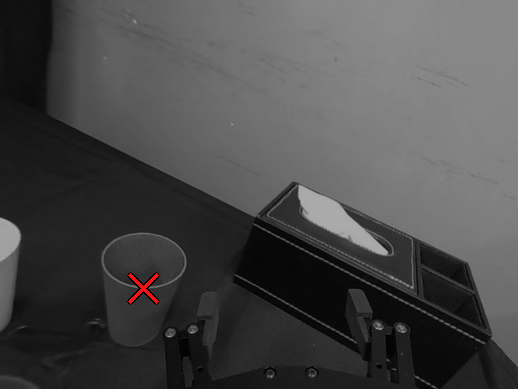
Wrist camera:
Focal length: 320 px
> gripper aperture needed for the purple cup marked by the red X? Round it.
0.06 m
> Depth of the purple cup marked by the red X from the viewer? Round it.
0.23 m
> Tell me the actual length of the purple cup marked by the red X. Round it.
0.09 m
